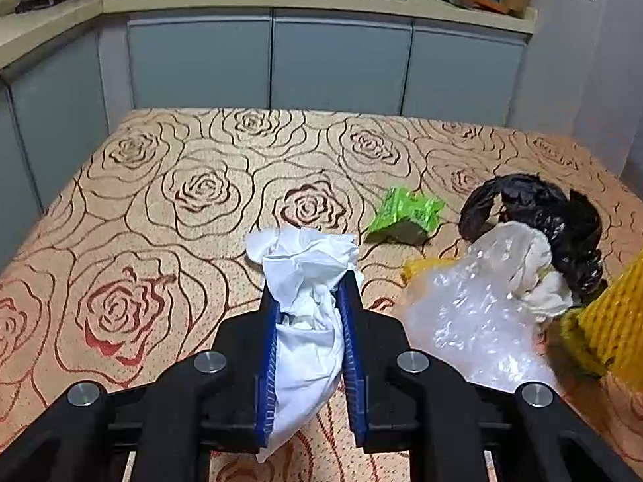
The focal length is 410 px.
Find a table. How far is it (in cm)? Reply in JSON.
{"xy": [186, 210], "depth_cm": 33.1}
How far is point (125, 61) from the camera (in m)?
0.935
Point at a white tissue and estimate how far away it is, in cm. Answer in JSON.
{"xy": [305, 276], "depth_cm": 11.1}
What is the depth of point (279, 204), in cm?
34.7
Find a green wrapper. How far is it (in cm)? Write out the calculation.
Location: (405, 213)
Edge pixels: (379, 209), (438, 227)
Apparent span = √((438 - 379)² + (227 - 209)²) = 62 px
Physical span ≈ 4.9 cm
Depth = focal length × physical span / apparent span = 410 × 4.9 / 62 = 32.4 cm
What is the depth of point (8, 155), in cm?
51.0
